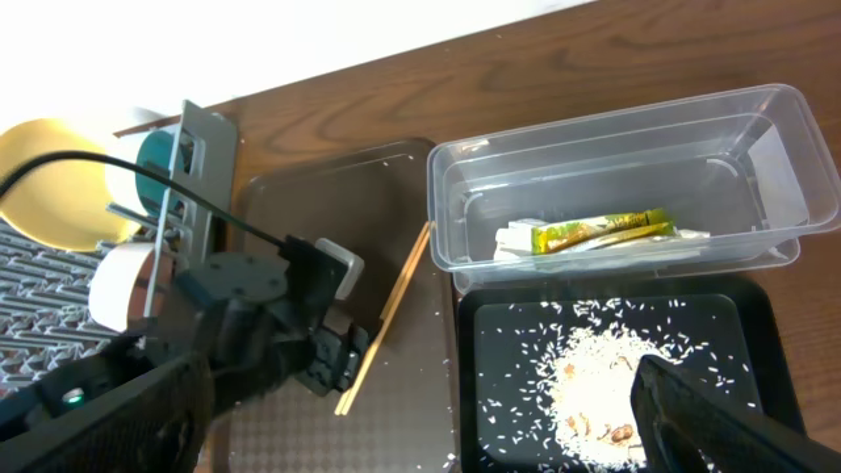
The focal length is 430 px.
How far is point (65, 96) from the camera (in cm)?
66.4
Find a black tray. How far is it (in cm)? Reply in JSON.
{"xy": [740, 334], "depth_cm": 38.1}
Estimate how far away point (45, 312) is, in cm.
62.5
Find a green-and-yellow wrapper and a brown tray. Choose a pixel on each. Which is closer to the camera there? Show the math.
Green-and-yellow wrapper: at (556, 237), depth ≈ 42.8 cm
Brown tray: at (348, 199), depth ≈ 56.2 cm
Compare the depths: 42.8 < 56.2
Closer: green-and-yellow wrapper
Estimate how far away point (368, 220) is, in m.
0.542
